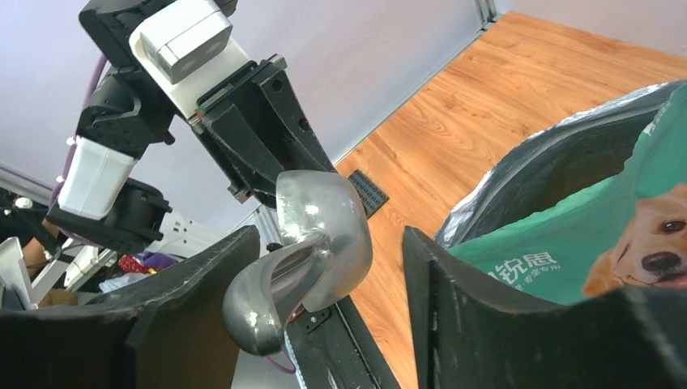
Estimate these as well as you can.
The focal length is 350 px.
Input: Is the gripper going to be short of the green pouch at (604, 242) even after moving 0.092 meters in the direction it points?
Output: no
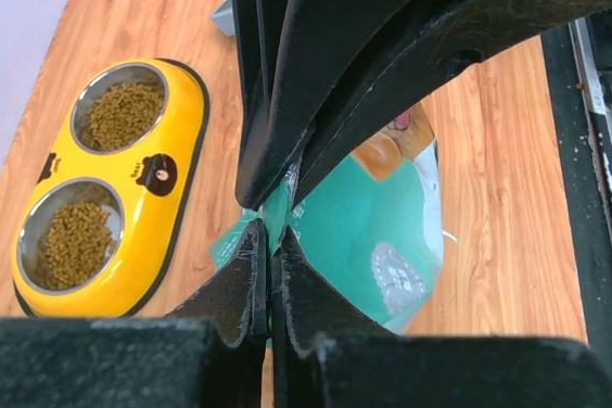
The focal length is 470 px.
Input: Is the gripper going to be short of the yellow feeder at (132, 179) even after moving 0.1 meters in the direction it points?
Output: yes
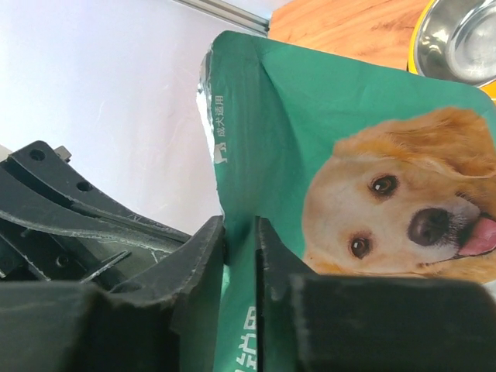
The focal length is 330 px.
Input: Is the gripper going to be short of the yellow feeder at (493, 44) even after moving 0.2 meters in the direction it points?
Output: yes
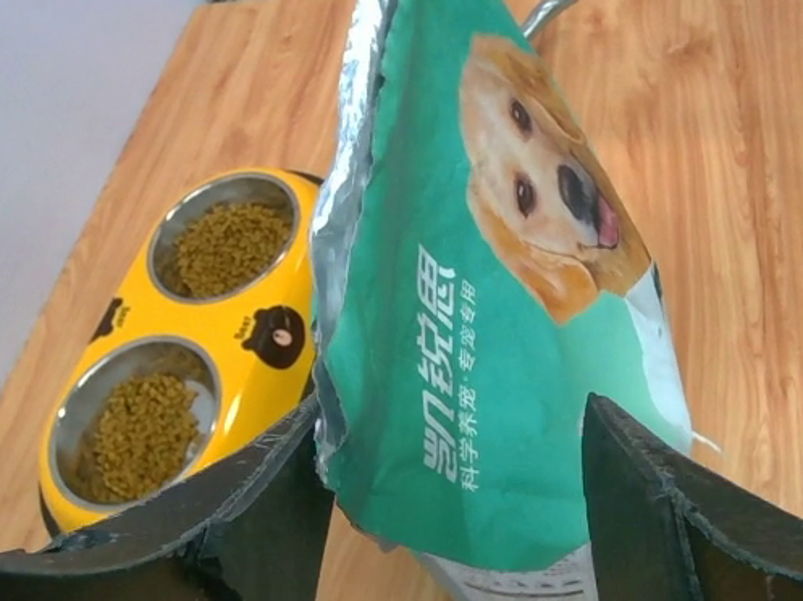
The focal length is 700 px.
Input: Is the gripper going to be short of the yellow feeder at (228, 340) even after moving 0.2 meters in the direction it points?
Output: yes
